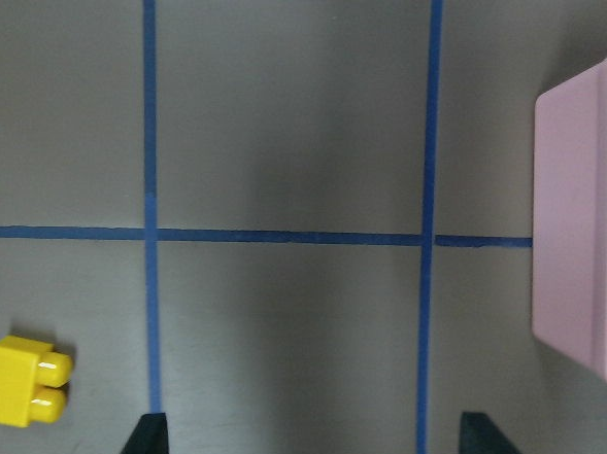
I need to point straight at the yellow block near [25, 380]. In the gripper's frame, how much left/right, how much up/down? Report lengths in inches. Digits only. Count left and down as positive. 8.5, 2.8
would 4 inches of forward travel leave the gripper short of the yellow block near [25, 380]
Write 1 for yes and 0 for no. 1
